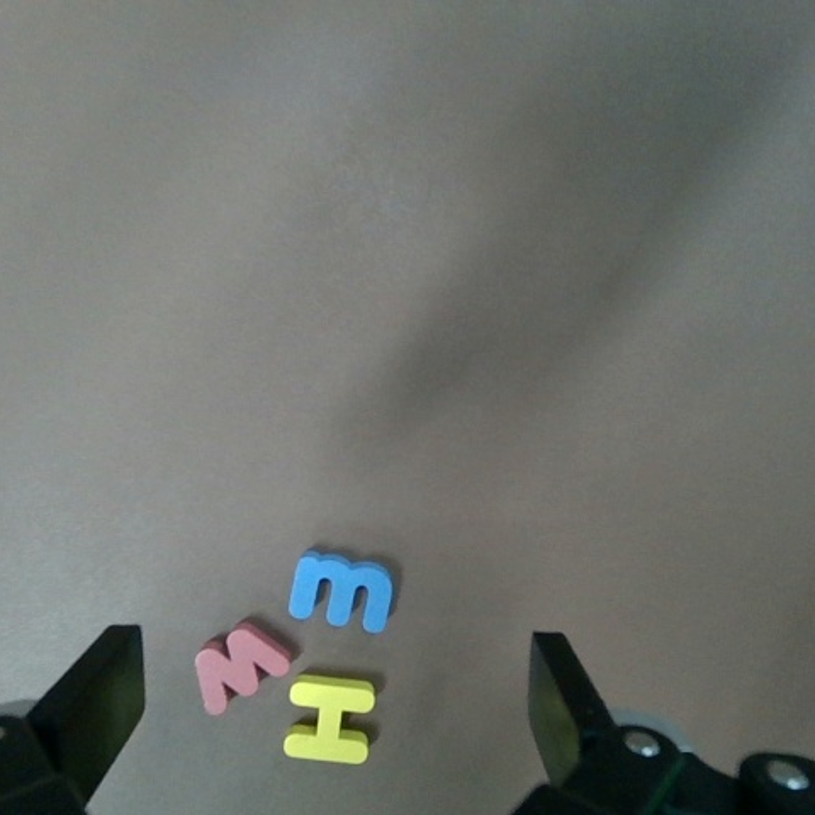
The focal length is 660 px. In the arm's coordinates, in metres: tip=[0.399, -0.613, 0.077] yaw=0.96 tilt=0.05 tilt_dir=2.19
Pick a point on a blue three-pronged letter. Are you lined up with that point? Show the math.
Blue three-pronged letter: at (340, 590)
Going straight down, the gripper lands at: (347, 577)
Error right in the image: about -0.003 m
Error up in the image: about -0.005 m
Image right, in the arm's axes = (cos(yaw), sin(yaw)) = (cos(0.96), sin(0.96)) = (0.574, 0.819)
Image up, in the arm's axes = (-sin(yaw), cos(yaw)) = (-0.819, 0.574)
Move = error right * image right + error up * image up = -0.003 * (0.574, 0.819) + (-0.005) * (-0.819, 0.574) = (0.002, -0.005) m
Goal = tip + move = (0.399, -0.613) + (0.002, -0.005) = (0.401, -0.618) m
Length of the move = sqrt(0.002^2 + (-0.005)^2) = 0.005 m
Lined up (within 0.02 m)? 0.005 < 0.02, so yes
